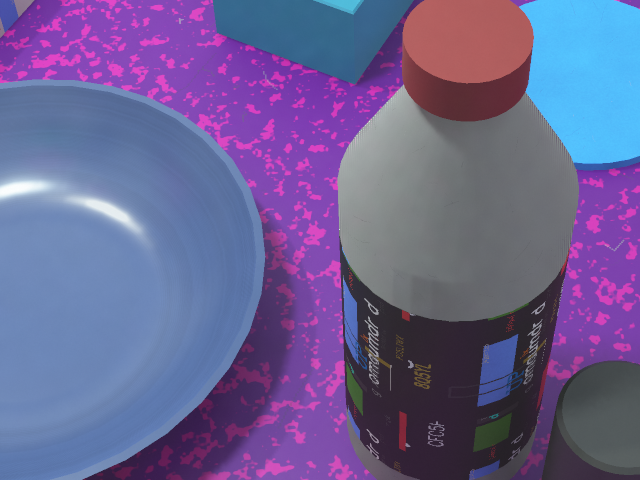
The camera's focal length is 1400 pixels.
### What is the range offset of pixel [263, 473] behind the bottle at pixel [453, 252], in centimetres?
~11.3cm

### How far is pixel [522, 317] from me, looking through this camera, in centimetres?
~36.9cm

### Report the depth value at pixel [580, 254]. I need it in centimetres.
~50.4cm

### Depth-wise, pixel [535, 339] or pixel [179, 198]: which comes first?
pixel [535, 339]

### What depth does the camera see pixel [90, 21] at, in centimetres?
~58.2cm

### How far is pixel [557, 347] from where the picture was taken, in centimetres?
~48.2cm

